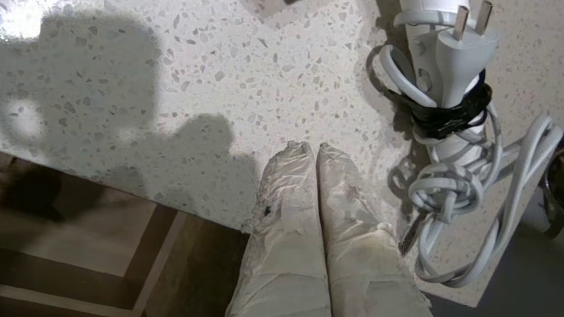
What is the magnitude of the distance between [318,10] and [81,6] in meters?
0.114

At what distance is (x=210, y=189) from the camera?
0.723ft

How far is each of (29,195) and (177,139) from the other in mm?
556

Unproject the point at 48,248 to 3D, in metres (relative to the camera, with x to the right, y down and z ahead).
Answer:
(-0.374, 0.144, 0.673)

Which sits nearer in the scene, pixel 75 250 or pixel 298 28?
pixel 298 28

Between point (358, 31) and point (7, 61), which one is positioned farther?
point (358, 31)

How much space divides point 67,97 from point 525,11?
28.6 centimetres

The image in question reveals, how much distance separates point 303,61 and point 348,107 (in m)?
0.038

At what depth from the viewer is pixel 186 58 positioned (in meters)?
0.205

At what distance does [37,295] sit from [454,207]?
61.2 cm

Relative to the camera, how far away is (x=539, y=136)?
0.207 meters

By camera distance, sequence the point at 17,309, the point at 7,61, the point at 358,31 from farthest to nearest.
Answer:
the point at 17,309, the point at 358,31, the point at 7,61

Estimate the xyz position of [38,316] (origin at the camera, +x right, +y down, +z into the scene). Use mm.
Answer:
(-341, 221, 582)

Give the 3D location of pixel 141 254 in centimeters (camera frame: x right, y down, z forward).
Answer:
(-23.9, 16.3, 72.2)

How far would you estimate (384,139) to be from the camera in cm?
26.2

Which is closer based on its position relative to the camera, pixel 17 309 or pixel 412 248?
pixel 412 248

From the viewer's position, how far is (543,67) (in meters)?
0.315

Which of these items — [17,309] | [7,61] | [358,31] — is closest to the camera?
[7,61]

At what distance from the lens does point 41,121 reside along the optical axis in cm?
18.2

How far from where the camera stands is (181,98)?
0.207m

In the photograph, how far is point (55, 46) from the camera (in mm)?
180

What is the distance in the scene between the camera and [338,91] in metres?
0.243

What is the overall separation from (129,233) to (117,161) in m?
0.572
